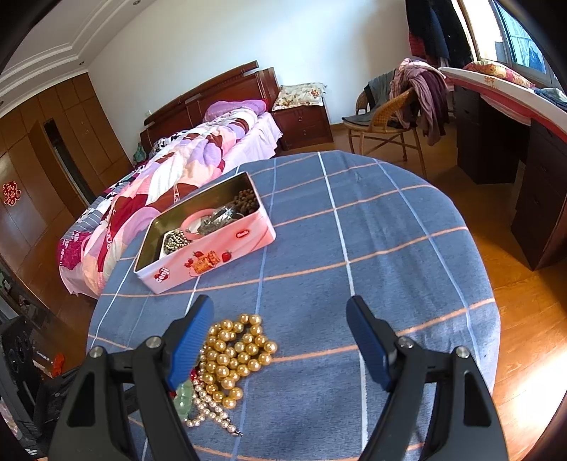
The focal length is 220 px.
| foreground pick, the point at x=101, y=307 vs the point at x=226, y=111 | point at x=101, y=307 |
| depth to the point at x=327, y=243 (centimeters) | 23.5 |
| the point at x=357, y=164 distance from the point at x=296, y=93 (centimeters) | 195.9 |
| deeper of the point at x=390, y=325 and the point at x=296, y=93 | point at x=296, y=93 |
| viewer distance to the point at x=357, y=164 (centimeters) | 32.4 |
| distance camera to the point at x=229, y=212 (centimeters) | 29.7 |
